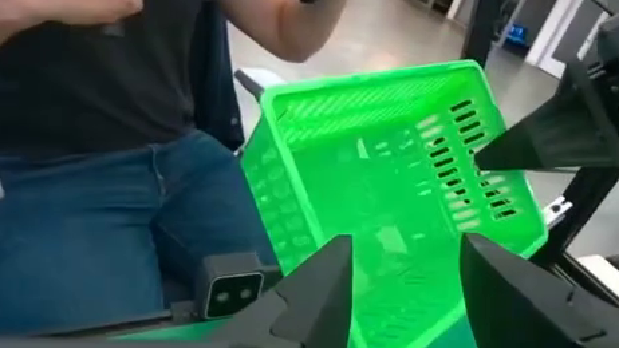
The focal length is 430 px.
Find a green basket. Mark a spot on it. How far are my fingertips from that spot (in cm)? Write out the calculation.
Where the fingertips would meet: pixel (406, 253), depth ≈ 10.9 cm
Green basket: pixel (366, 141), depth ≈ 26.1 cm
Ahead = object depth − fingertip depth = 26.1 − 10.9 = 15.2 cm
Right of the fingertips ≈ -0.9 cm
Down from the fingertips ≈ -4.1 cm
Straight-line distance = √(ahead² + right² + down²) = √(15.2² + (-0.9)² + (-4.1)²) = 15.8 cm
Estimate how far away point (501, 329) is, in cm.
8.1
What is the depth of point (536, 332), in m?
0.068
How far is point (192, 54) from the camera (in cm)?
79.6
